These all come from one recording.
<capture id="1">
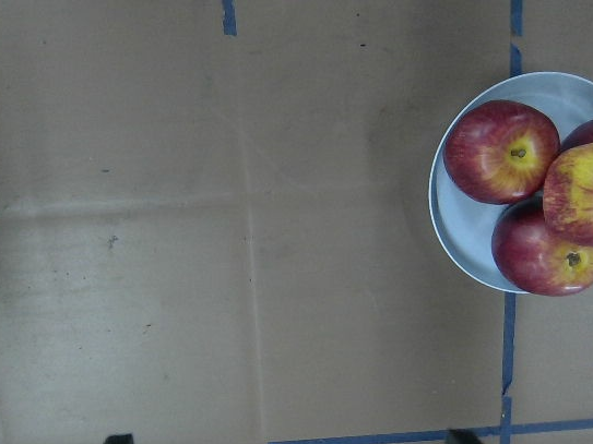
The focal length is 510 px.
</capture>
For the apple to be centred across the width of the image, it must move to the left.
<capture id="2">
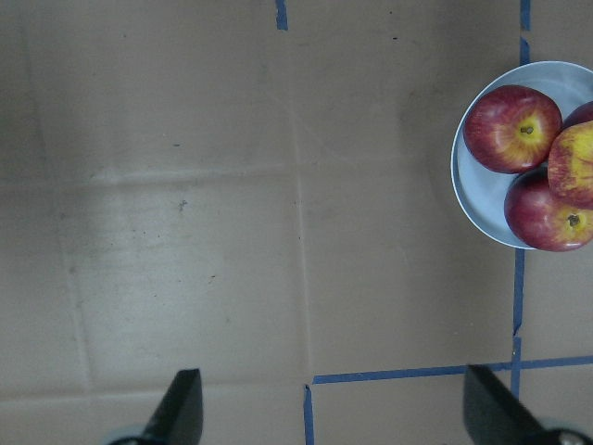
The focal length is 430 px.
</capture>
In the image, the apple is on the right.
